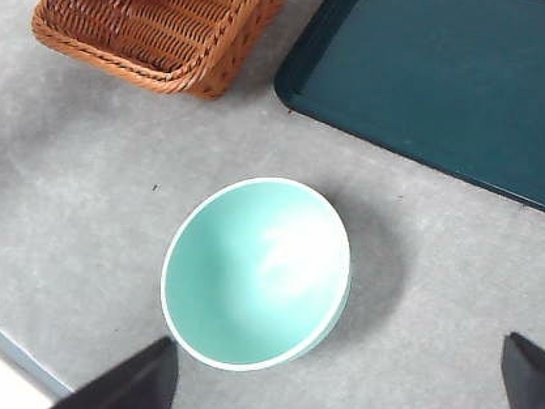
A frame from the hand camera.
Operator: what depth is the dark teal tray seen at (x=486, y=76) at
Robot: approximately 405 mm
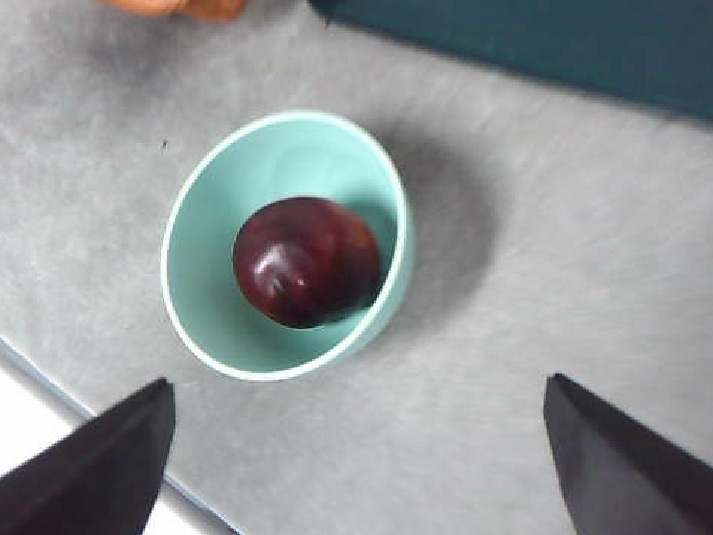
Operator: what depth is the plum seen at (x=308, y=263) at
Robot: approximately 278 mm
